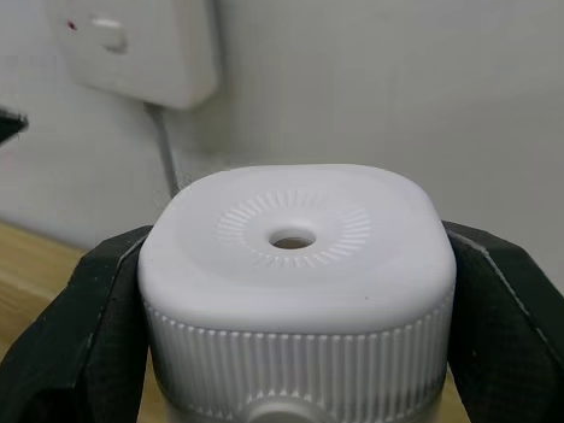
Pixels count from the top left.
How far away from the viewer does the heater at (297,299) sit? 0.07 metres
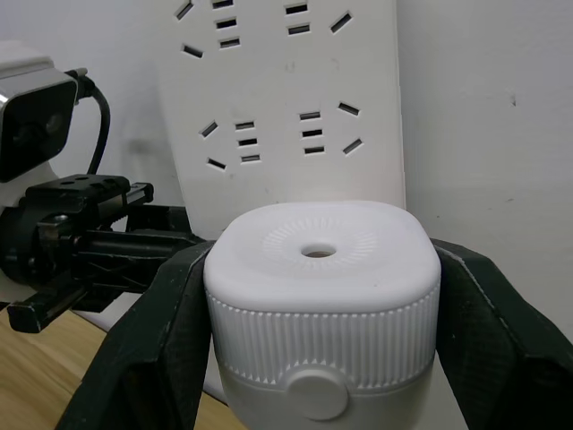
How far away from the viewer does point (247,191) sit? 0.12 metres
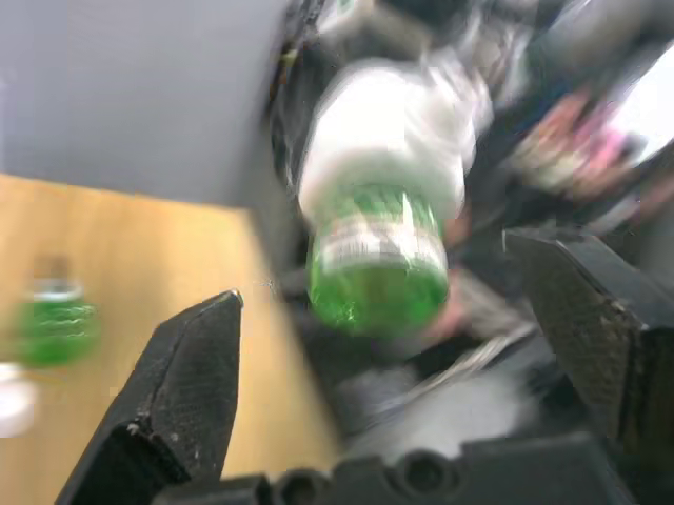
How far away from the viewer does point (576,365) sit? 0.08 metres
